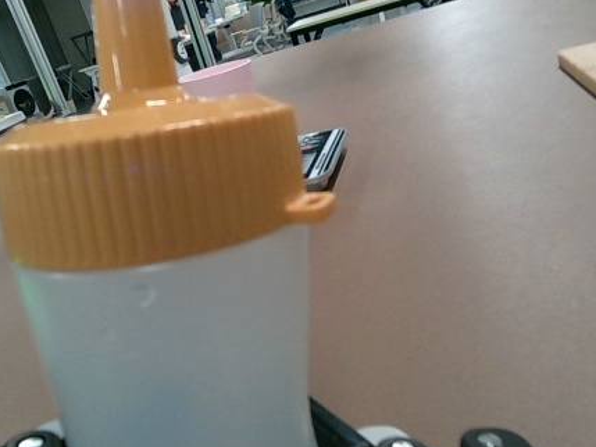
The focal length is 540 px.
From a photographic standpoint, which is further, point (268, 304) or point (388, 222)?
point (388, 222)

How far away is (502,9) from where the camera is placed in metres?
1.17

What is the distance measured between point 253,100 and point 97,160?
0.097 feet

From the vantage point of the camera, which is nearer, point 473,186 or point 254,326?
point 254,326

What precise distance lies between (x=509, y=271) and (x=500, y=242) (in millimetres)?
33

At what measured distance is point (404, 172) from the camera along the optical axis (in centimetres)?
47.2

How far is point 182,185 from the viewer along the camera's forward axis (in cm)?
8.2

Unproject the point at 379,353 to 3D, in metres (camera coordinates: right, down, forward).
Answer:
(0.040, 0.063, 0.270)

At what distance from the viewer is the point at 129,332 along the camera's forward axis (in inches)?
3.40

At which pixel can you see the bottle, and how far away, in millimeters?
[167,378], 90 millimeters

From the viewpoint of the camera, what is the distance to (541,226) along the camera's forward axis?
334 millimetres

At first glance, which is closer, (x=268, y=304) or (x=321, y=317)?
(x=268, y=304)

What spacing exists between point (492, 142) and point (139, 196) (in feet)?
1.49

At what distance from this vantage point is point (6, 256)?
56.5cm

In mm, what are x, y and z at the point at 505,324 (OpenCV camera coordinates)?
(99, 48, 265)

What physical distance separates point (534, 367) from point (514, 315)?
0.04m

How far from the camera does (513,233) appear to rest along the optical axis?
0.34m

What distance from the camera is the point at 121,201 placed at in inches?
3.15
